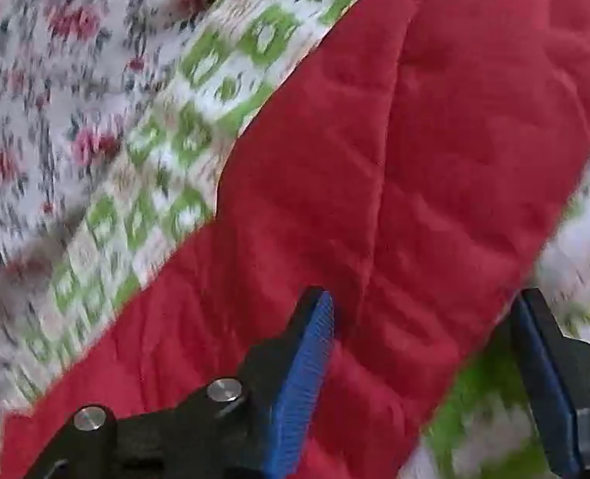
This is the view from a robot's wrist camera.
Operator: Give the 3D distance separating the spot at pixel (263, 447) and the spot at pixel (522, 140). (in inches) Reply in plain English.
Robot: Between the spot at pixel (263, 447) and the spot at pixel (522, 140), the distance is 3.2 inches.
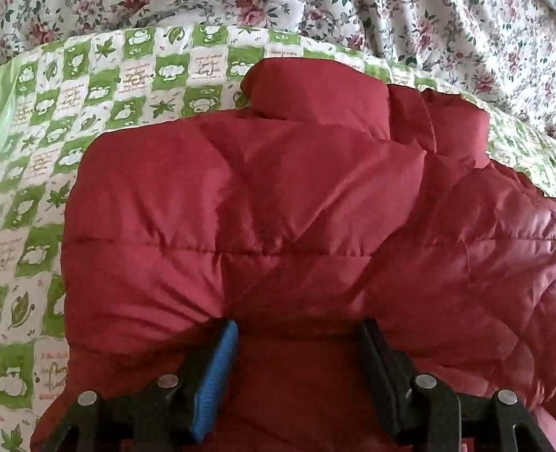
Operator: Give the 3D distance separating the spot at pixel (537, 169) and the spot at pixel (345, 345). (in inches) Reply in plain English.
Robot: Between the spot at pixel (537, 169) and the spot at pixel (345, 345), the distance is 18.3 inches.
